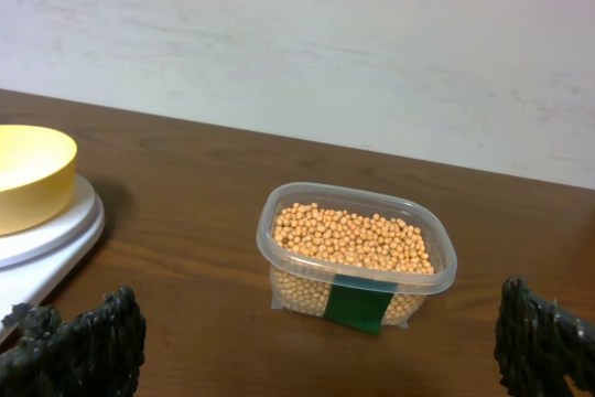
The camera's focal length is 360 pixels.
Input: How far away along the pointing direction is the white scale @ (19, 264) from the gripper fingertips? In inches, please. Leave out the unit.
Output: 5.9
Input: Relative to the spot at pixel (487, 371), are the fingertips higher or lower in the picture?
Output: higher
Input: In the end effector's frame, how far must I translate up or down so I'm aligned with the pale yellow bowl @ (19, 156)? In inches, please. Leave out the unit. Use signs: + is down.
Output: 1.1
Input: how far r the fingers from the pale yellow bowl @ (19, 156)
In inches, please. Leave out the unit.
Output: 13.8
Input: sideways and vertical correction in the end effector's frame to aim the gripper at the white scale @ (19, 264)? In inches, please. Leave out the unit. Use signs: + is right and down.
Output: [-8.8, 3.5]
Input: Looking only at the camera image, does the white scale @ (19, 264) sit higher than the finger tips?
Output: yes
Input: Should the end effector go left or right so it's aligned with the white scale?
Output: left
